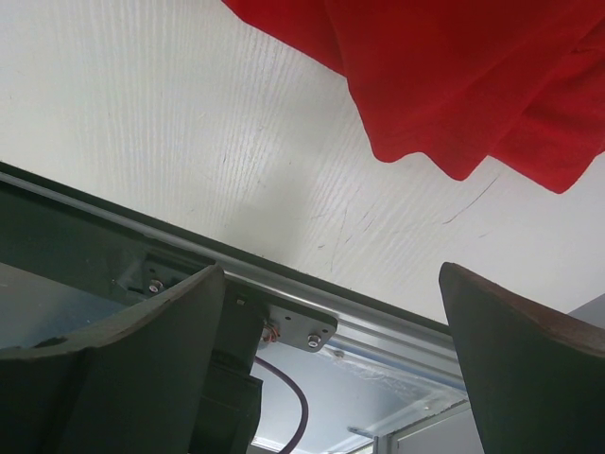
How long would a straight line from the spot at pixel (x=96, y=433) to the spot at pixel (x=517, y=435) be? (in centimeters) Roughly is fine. 10 centimeters.
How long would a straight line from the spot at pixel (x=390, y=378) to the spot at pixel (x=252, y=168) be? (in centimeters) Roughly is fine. 34 centimeters.
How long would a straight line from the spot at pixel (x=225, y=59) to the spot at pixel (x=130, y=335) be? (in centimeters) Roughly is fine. 17 centimeters.
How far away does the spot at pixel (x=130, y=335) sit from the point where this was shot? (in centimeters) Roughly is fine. 8 centimeters.
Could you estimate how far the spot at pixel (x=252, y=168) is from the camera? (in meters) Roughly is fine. 0.26 meters.
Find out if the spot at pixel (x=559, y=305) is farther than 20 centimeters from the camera Yes.
